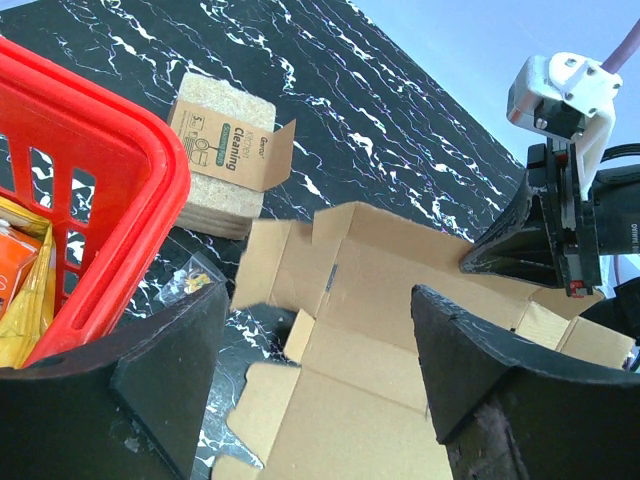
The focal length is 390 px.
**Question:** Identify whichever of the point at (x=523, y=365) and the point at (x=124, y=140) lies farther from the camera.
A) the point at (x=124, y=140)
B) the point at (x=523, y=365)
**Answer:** A)

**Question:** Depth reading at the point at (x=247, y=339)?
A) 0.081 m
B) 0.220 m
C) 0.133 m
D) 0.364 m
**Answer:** D)

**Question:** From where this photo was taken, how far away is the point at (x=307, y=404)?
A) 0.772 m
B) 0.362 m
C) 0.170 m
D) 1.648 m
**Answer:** B)

